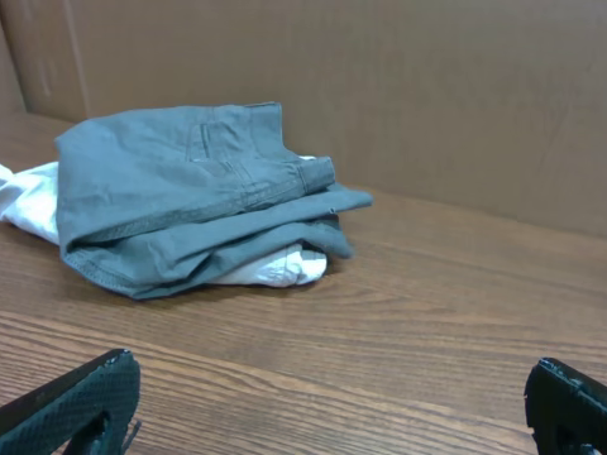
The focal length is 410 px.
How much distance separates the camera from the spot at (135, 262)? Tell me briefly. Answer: The distance between the lens and the spot at (135, 262) is 330 millimetres.
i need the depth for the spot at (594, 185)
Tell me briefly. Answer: Along the camera's viewing axis, the spot at (594, 185) is 544 millimetres out.
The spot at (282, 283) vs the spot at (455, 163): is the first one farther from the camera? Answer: no
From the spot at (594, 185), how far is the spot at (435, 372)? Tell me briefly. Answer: The straight-line distance between the spot at (594, 185) and the spot at (435, 372) is 417 millimetres.
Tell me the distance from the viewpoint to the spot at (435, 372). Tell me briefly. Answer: The z-distance from the camera to the spot at (435, 372) is 320 millimetres.
